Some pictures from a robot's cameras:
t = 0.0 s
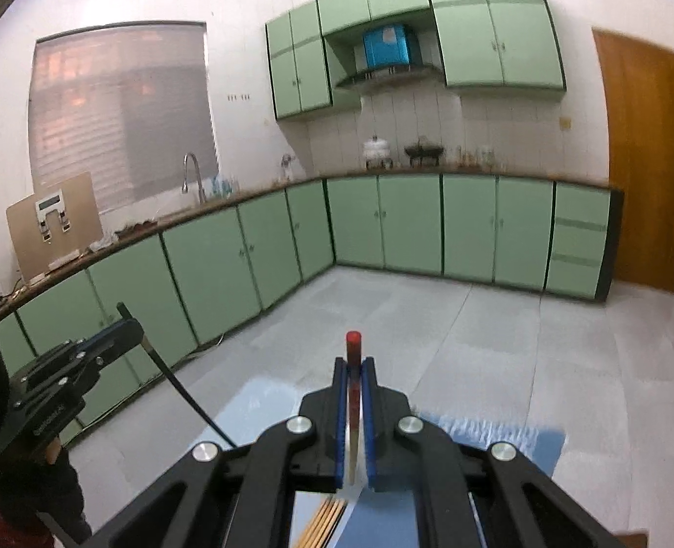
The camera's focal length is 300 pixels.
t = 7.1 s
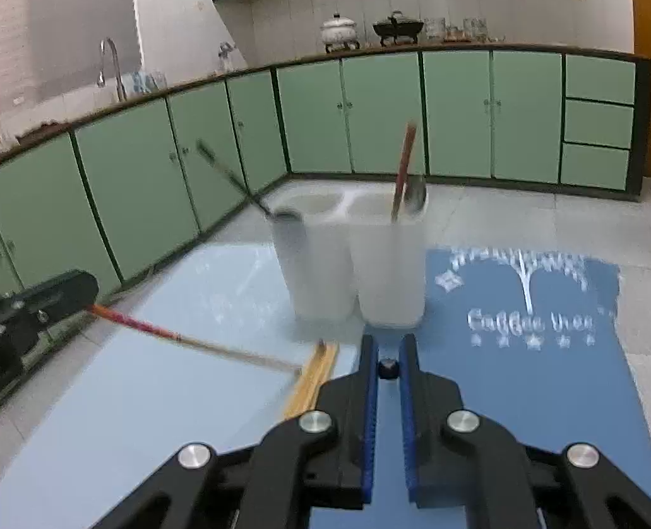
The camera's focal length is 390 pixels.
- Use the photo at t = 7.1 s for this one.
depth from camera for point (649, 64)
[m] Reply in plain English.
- The range from the camera to point (649, 64) is 1.15 m.
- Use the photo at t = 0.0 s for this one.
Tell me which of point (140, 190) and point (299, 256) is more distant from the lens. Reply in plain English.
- Comparing point (140, 190) with point (299, 256), the object at greater depth is point (299, 256).
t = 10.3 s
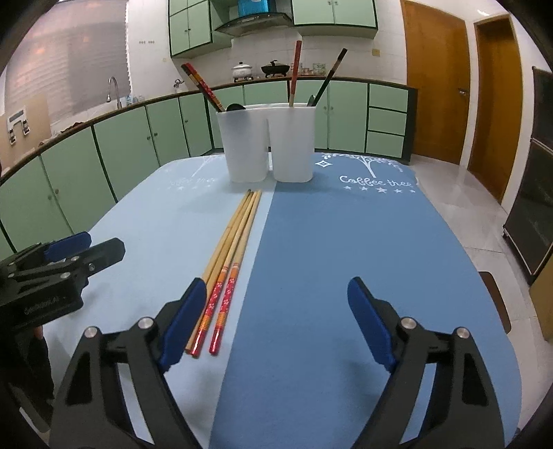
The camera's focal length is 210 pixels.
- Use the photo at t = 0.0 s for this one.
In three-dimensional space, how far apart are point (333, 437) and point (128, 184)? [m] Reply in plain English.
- Point (128, 184) lies at a distance from point (333, 437) of about 2.11 m.
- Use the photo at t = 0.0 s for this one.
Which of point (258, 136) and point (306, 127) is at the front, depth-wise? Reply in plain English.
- Of point (258, 136) and point (306, 127), the one in front from the camera's view is point (258, 136).
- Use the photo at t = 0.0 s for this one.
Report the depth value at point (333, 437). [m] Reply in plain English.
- Point (333, 437) appears at a camera distance of 0.07 m.
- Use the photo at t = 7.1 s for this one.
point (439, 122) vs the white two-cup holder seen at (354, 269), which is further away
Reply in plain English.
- When point (439, 122) and the white two-cup holder seen at (354, 269) are compared by camera distance, the farther is point (439, 122).
